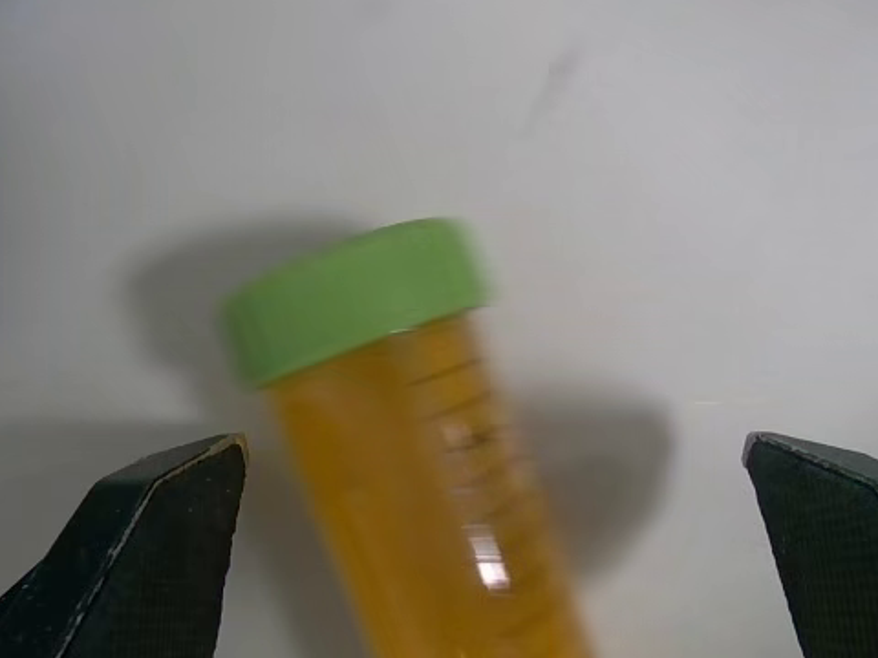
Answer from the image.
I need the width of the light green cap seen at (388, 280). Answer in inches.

0.5

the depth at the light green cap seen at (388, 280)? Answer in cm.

8.9

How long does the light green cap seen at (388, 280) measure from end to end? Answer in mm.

33

